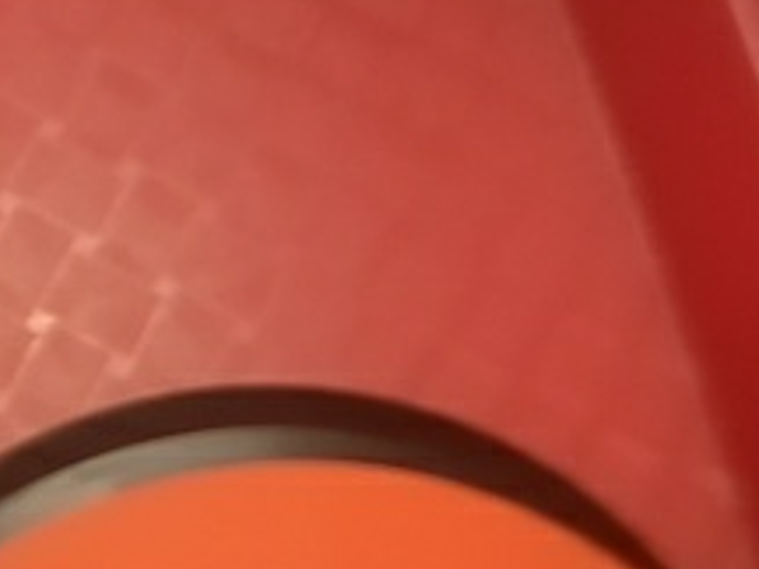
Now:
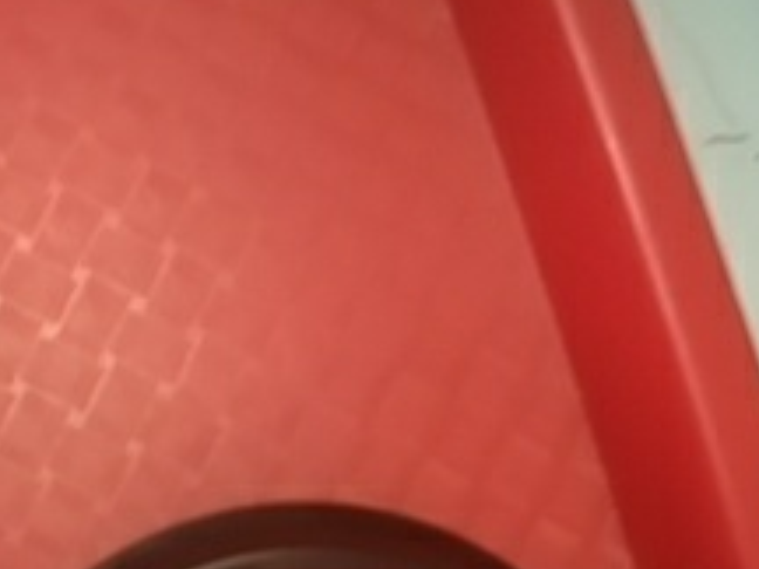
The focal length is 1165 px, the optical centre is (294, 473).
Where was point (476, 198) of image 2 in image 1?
[514, 6]
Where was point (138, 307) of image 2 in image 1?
[55, 136]
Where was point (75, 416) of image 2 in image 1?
out of view
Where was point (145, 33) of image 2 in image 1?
out of view
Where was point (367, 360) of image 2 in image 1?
[367, 212]
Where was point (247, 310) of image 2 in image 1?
[204, 144]
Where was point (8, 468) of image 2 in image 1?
out of view
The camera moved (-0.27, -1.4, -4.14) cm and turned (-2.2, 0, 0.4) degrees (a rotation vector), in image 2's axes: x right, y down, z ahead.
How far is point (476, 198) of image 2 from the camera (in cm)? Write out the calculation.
In image 1: (514, 6)
Lens distortion: small
Without the rotation = (514, 6) rotated by (2.2, 0, -0.4) degrees = (514, -48)
Parallax in y = -48 - 198 = -246 px
Pixels from centre = -48 - 473 = -521 px
Depth = (focal length * move down - pixels from centre * move ahead) / parallax = (1165 * (-1.4) - (-521) * (-4.14)) / (-246) = (-1631 - 2156.94) / (-246) = -3787.94 / (-246) = 15.4 cm
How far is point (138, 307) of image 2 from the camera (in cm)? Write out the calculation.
In image 1: (55, 136)
Lens distortion: small
Without the rotation = (55, 136) rotated by (2.2, 0, -0.4) degrees = (50, 89)
Parallax in y = 89 - 307 = -218 px
Pixels from centre = 89 - 473 = -384 px
Depth = (focal length * move down - pixels from centre * move ahead) / parallax = (1165 * (-1.4) - (-384) * (-4.14)) / (-218) = (-1631 - 1589.76) / (-218) = -3220.76 / (-218) = 14.8 cm
